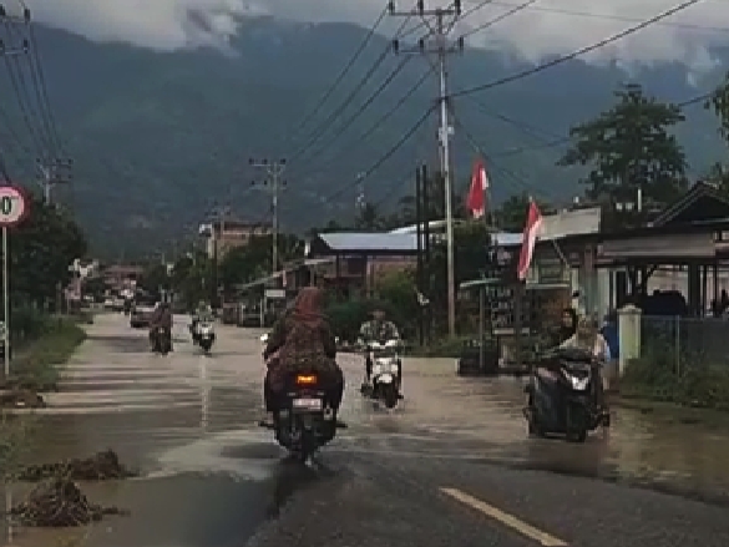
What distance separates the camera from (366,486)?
12.8 m

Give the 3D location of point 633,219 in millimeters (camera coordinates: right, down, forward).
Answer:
(8343, -1661, 46942)

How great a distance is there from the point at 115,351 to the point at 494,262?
52.9 ft

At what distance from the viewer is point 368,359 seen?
2339 cm

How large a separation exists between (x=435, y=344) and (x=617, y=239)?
18.6m

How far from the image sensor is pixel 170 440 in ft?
56.5

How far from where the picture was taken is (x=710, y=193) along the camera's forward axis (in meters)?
29.2

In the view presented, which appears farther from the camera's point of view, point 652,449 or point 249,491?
point 652,449

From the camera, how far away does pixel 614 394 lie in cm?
2536

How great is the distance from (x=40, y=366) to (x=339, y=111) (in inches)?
1489

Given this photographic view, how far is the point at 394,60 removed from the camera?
166 ft

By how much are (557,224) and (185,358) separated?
852 inches

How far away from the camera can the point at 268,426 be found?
53.1 feet

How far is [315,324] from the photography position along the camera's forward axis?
50.0 feet

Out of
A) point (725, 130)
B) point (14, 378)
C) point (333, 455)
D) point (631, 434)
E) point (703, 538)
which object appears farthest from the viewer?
point (14, 378)

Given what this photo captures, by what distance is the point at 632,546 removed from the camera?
971 cm

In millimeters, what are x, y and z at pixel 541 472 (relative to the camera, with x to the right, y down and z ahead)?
(1640, 1848, 14042)

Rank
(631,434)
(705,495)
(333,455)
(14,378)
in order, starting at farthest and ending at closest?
1. (14,378)
2. (631,434)
3. (333,455)
4. (705,495)

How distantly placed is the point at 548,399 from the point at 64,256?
4545 cm

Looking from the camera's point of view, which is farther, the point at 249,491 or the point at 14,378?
the point at 14,378

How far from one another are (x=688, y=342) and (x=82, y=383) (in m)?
11.4

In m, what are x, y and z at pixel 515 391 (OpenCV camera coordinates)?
(2.75, 2.16, 27.58)

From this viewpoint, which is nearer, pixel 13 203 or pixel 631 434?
pixel 631 434
